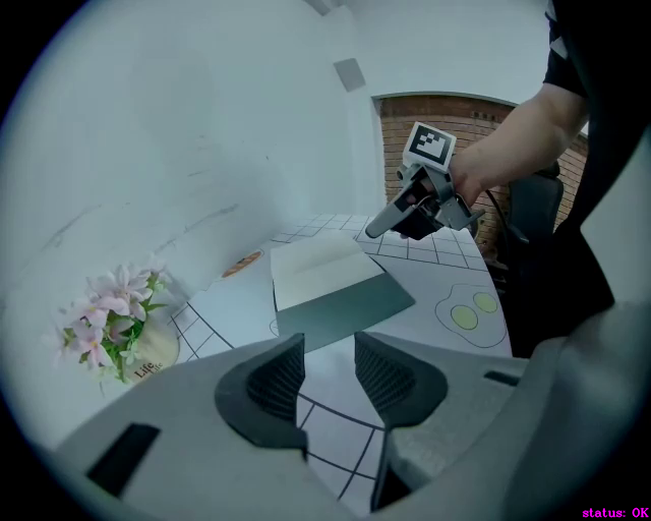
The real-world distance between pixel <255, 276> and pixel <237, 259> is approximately 12.9 centimeters.
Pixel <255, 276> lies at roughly 34.4 centimeters from the camera.
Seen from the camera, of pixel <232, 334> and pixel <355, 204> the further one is pixel <355, 204>.
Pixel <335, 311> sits 23.7 centimeters from the camera.
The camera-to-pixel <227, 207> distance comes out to 37.3 centimeters.
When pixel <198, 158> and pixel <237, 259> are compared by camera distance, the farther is pixel <237, 259>.
